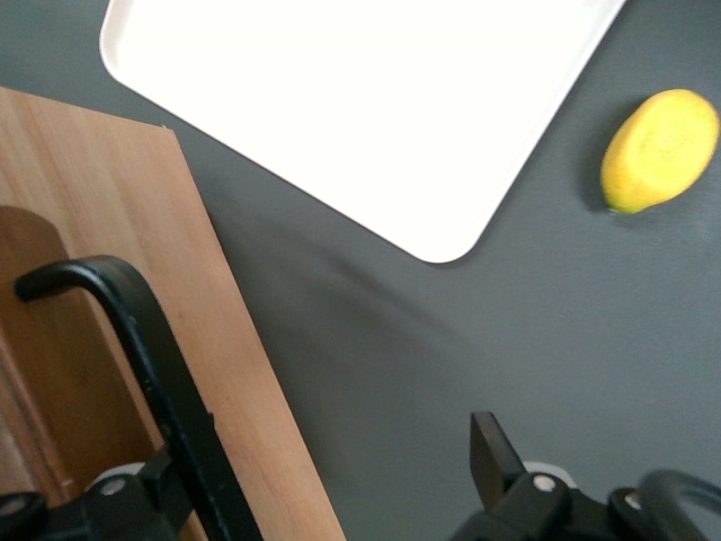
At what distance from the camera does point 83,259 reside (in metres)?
0.115

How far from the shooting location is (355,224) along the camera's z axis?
1.240 feet

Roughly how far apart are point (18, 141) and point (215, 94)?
0.253 metres

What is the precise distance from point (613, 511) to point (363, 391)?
1.069ft

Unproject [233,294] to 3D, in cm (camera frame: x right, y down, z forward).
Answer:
(-7.8, 1.4, 25.8)

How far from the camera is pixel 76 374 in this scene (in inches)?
5.22

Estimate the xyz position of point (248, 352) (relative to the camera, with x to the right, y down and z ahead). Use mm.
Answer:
(-67, 46, 246)

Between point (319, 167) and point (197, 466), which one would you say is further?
point (319, 167)

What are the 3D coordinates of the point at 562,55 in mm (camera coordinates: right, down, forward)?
(144, -158, 315)

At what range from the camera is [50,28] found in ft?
1.360

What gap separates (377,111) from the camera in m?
0.353

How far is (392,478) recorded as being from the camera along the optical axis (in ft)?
1.363

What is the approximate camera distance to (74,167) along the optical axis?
0.175 meters

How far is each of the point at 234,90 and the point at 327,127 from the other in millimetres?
91

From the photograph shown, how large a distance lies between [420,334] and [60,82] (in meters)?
0.425

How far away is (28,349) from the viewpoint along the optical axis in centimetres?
12.2

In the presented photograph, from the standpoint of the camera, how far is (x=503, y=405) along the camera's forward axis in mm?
377

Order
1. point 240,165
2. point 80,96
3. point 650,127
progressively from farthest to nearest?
point 80,96
point 240,165
point 650,127

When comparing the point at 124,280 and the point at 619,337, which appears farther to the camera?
the point at 619,337

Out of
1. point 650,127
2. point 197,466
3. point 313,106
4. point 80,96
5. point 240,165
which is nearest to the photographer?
point 197,466

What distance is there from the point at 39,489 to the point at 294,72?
1.104ft

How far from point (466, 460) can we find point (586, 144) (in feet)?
0.940

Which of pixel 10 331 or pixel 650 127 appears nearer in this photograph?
pixel 10 331
